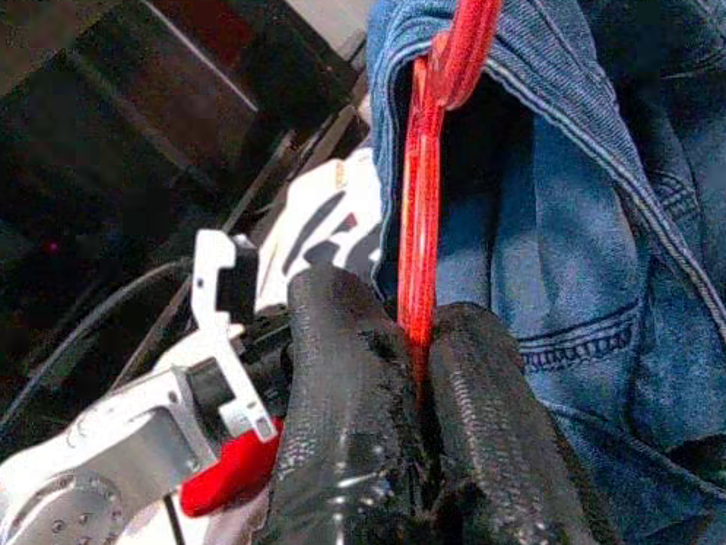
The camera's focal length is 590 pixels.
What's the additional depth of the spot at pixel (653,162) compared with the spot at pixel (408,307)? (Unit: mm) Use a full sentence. Depth-wise, the spot at pixel (653,162) exceeds the spot at pixel (408,307) by 168 mm.
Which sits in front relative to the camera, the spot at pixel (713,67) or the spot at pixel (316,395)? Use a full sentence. The spot at pixel (713,67) and the spot at pixel (316,395) differ in depth, and the closer of them is the spot at pixel (316,395).
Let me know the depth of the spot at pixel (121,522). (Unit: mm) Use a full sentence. The image puts the spot at pixel (121,522) at a depth of 291 mm.
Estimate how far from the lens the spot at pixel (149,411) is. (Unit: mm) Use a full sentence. The depth of the spot at pixel (149,411) is 290 mm.
